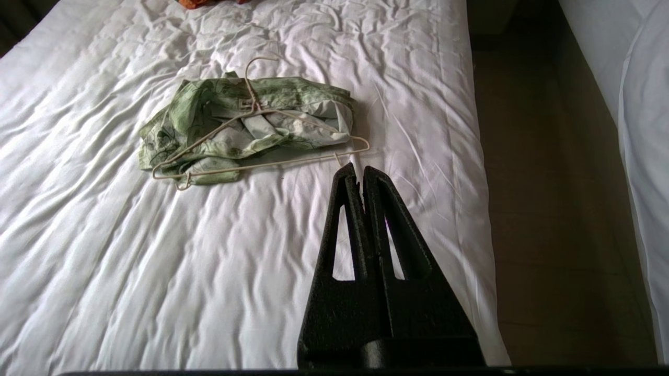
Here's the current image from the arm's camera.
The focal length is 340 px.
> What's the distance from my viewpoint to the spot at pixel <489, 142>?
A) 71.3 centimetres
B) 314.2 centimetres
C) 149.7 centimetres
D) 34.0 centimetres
C)
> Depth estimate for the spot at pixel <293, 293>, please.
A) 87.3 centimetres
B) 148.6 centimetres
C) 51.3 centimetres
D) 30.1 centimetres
C)
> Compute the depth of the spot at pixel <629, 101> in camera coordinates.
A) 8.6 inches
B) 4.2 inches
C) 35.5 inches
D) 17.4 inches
C)
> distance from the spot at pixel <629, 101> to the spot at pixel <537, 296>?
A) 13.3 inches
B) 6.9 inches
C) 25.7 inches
C)
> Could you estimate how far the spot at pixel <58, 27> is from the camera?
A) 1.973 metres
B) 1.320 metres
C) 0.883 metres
C)
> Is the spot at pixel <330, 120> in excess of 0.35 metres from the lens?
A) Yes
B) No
A)
